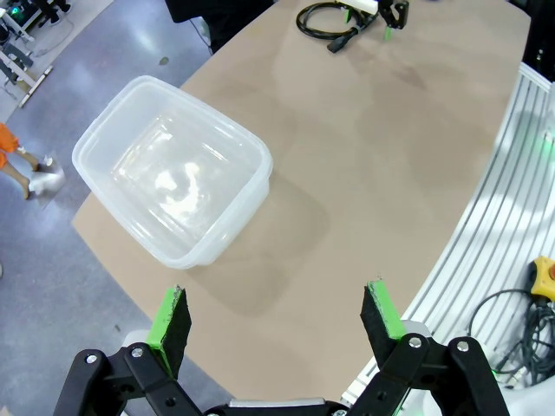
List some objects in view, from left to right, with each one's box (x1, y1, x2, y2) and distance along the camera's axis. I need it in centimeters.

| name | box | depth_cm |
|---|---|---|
| clear plastic container | [73, 76, 272, 269] | 54.0 |
| coiled black cable | [296, 2, 377, 53] | 59.5 |

